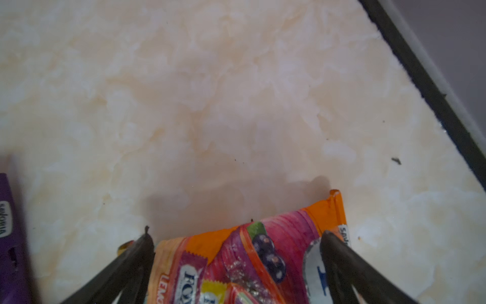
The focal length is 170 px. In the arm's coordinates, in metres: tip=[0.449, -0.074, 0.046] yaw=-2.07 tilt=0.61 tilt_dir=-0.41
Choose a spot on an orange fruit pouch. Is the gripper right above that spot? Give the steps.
Orange fruit pouch: at (257, 262)
Going straight down, the gripper lands at: (234, 241)
Gap right in the picture ~ 0.012 m
Gap up in the picture ~ -0.008 m
Picture right, in the arm's axes = (cos(yaw), sin(yaw)) = (cos(-2.07), sin(-2.07)) = (-0.479, -0.878)
Picture up, in the arm's axes = (-sin(yaw), cos(yaw)) = (0.878, -0.479)
Move = gap right * picture right + gap up * picture up = 0.012 * (-0.479, -0.878) + (-0.008) * (0.878, -0.479) = (-0.013, -0.007) m
Target = tip + move = (0.449, -0.074) + (-0.013, -0.007) = (0.436, -0.081) m
Length of the move = sqrt((-0.013)**2 + (-0.007)**2) = 0.015 m
Lined up (within 0.02 m)? 0.015 < 0.02, so yes
